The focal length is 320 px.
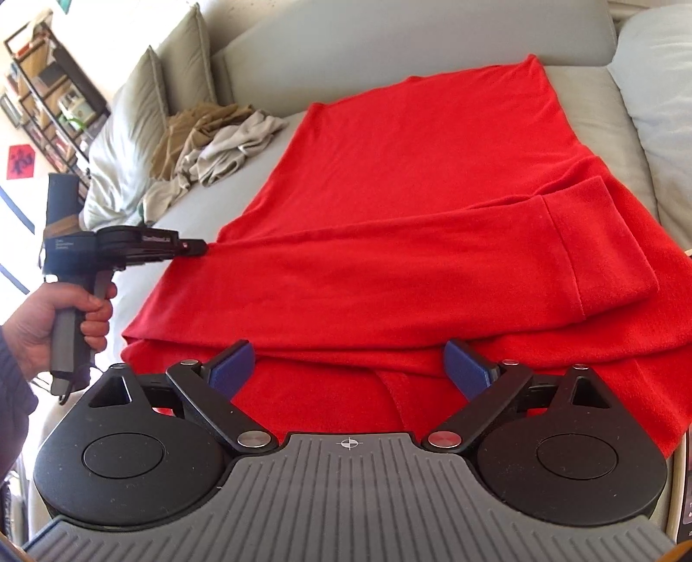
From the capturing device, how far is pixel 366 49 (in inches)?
18.63

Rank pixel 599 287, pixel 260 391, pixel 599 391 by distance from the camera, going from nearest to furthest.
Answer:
pixel 599 391 < pixel 599 287 < pixel 260 391

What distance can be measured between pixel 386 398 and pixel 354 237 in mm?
118

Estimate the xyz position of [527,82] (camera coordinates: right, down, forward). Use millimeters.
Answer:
(204, -228, 293)

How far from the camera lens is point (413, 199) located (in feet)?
0.813

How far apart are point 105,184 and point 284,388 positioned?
4.044 ft

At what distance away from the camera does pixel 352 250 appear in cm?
21.3

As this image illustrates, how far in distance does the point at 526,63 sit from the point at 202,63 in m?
0.756

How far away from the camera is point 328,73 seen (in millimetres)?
541

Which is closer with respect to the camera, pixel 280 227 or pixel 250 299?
pixel 250 299

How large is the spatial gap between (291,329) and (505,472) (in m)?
0.154

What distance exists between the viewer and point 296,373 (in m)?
0.170

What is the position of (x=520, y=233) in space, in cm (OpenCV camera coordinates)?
(9.1, -2.3, 16.0)

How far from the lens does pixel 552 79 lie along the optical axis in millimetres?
291

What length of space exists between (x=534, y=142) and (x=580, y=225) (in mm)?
133

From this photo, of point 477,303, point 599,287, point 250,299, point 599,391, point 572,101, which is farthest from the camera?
point 572,101

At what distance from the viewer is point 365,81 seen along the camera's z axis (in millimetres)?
511

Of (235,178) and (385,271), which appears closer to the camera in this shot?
(385,271)

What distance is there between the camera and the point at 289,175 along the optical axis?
0.389m

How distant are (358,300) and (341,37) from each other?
54.5cm

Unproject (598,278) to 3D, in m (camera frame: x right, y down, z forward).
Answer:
(0.112, 0.002, 0.117)

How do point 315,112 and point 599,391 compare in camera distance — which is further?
point 315,112

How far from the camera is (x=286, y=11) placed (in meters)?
0.503
